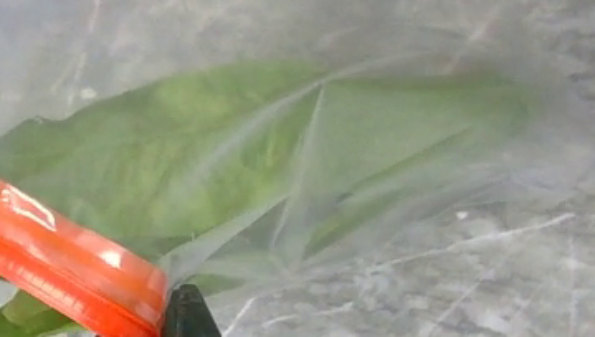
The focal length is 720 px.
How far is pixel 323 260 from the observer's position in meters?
0.354

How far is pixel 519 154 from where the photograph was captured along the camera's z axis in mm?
343

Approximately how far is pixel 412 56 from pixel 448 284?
0.357 feet

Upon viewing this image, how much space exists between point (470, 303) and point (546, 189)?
0.203 feet

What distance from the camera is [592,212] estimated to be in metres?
0.338

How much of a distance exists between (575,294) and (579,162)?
0.059 m

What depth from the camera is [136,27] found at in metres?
0.378

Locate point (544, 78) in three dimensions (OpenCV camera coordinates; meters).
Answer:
(0.109, -0.040, 0.343)

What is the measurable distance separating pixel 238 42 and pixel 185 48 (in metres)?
0.029

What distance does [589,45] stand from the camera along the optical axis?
34.1cm

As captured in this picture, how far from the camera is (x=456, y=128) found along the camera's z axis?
33.7 cm

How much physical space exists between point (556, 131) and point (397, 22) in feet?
0.287

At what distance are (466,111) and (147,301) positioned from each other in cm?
24.8

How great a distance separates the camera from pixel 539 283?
340 mm

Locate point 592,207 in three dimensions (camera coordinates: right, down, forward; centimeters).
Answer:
(12.9, 1.8, 33.8)

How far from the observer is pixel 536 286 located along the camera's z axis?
0.340 m

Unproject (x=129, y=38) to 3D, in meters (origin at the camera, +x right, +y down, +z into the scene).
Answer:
(-0.090, -0.069, 0.379)

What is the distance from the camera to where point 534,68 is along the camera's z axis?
1.130 ft
